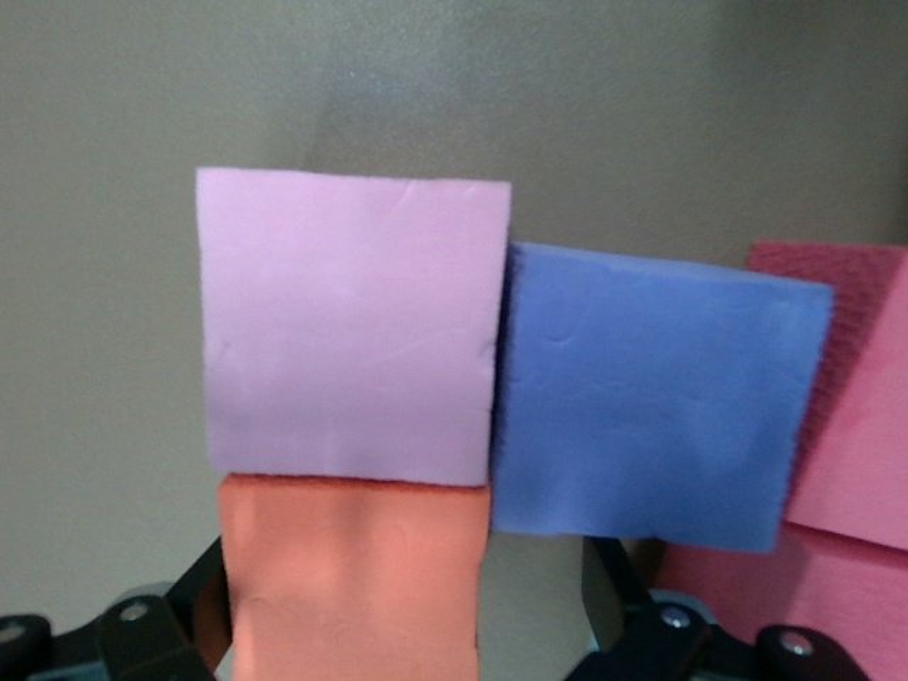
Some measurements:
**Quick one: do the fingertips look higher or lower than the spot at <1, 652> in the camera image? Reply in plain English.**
In the camera image, the fingertips appear higher than the spot at <1, 652>.

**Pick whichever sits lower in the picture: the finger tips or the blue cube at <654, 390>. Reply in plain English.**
In the picture, the finger tips appear lower than the blue cube at <654, 390>.

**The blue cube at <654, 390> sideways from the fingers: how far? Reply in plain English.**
The left/right gap between the gripper fingers and the blue cube at <654, 390> measures 4.9 centimetres to the right.

